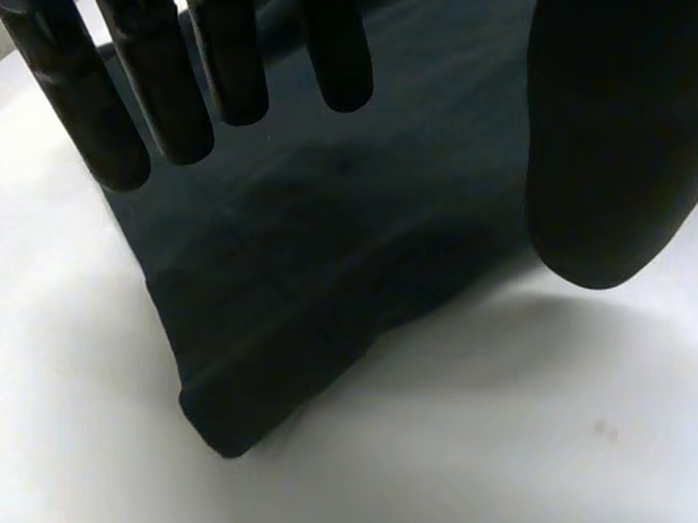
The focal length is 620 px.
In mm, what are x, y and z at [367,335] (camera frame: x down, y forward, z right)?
(17, 142, 4)

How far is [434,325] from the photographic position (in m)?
0.139

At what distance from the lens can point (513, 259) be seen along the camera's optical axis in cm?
14.2

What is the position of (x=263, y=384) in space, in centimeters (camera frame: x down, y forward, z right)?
(2.8, 14.1, -2.0)

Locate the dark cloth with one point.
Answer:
(332, 248)

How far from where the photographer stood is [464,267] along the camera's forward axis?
0.143 metres

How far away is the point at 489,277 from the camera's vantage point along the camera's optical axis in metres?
0.143

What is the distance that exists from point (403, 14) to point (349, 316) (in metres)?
0.136

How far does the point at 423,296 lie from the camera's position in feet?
0.470

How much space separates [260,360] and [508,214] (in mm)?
67

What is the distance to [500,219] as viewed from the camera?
145mm

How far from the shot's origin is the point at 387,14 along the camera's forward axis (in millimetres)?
233

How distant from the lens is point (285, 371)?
14.2 centimetres
